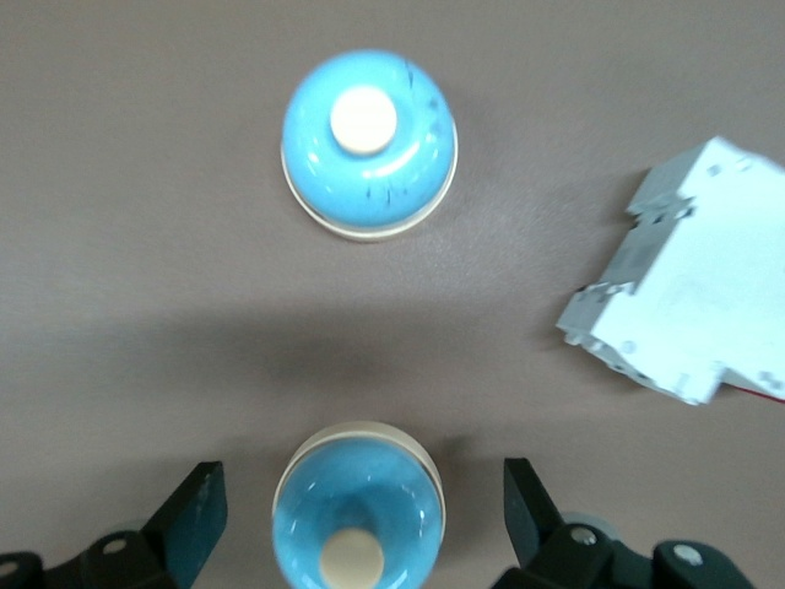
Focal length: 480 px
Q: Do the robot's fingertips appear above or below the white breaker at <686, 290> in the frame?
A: below
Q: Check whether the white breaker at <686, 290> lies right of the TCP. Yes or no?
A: yes
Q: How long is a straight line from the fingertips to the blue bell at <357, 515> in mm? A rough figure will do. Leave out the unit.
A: 18
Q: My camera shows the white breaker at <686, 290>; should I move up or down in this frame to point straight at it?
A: up
